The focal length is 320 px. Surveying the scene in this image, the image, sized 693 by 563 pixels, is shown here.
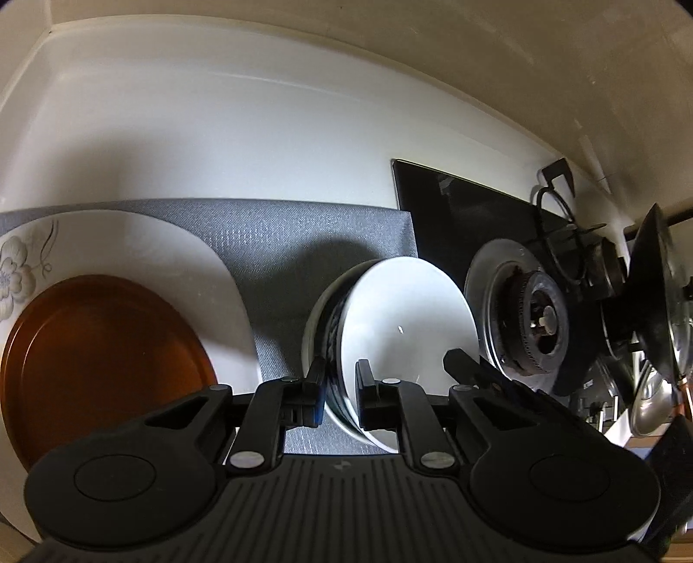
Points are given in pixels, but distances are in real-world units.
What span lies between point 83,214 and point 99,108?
4.91 inches

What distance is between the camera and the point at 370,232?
26.0 centimetres

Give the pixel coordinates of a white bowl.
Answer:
(406,329)

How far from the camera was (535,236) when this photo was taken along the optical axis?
39.5cm

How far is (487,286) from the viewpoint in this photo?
314 millimetres

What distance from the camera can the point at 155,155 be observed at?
0.199 m

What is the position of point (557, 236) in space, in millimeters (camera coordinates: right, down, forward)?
(339, -86, 430)

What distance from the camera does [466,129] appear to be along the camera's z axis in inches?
14.07

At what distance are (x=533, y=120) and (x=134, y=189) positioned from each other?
469mm

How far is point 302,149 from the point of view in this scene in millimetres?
258

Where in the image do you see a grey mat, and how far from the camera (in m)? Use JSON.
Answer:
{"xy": [302, 234], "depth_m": 0.235}

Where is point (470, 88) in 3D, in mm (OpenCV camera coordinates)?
(145, -231, 298)

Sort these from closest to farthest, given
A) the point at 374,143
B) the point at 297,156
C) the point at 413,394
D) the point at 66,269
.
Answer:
1. the point at 413,394
2. the point at 66,269
3. the point at 297,156
4. the point at 374,143

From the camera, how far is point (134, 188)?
188 millimetres

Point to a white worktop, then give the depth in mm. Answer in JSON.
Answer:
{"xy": [217, 129], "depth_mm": 226}

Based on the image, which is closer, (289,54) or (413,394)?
(413,394)

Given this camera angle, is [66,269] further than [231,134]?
No

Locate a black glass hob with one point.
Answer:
[468,216]

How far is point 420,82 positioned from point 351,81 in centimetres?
7.3

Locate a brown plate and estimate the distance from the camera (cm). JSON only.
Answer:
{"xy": [99, 359], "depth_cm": 15.0}

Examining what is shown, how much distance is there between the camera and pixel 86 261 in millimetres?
146

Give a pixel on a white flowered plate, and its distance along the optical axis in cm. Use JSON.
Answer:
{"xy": [182, 260], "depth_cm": 16.7}

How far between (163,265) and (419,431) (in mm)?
159
